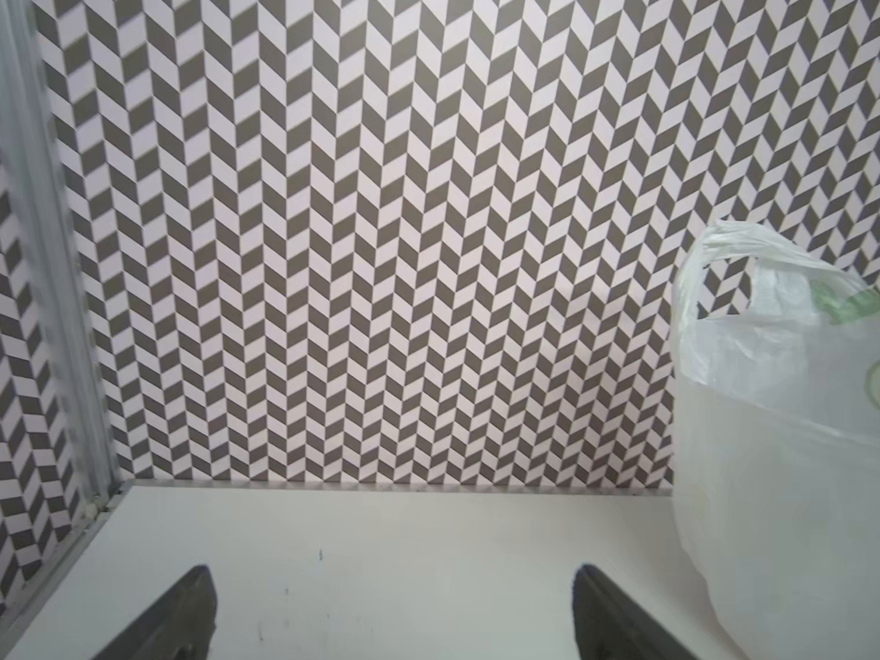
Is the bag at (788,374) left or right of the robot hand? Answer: right
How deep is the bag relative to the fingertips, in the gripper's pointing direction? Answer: 22.7 cm
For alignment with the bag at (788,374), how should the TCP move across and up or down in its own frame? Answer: right: 34.4 cm; down: 6.8 cm
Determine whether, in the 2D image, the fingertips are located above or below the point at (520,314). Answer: below
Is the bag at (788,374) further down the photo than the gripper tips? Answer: no
